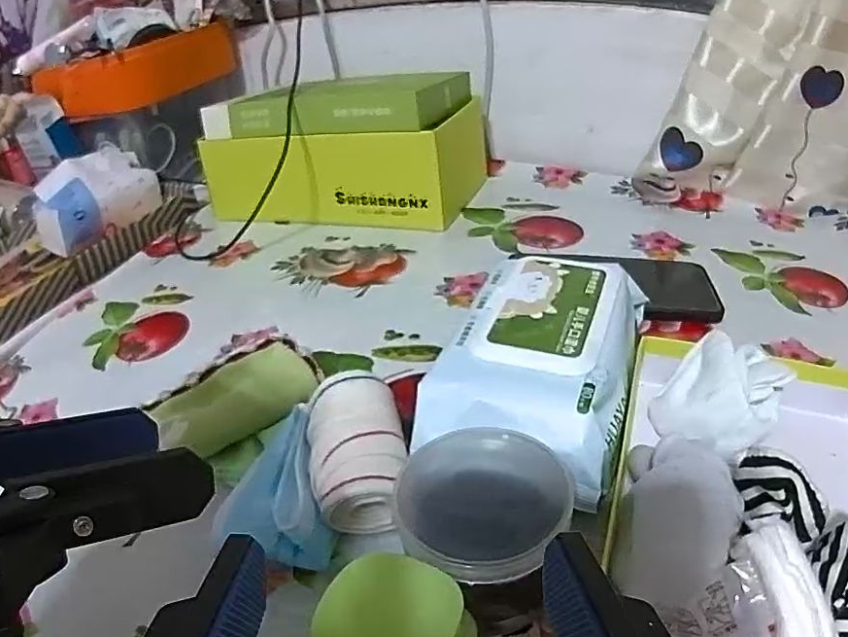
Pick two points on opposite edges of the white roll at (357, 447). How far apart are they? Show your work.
Physical size ≈ 7.8 cm
Edges: (350, 371), (365, 533)
Size in pixels = √((365 - 350)² + (533 - 371)²) = 163 px
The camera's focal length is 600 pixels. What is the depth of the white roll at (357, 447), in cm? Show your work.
Distance = focal length × physical size / size in pixels = 600 × 7.8 / 163 = 28.7 cm
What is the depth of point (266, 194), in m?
0.57
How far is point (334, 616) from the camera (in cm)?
19.1
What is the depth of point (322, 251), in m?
0.53
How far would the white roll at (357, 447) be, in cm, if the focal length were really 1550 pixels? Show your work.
Distance = focal length × physical size / size in pixels = 1550 × 7.8 / 163 = 74.2 cm
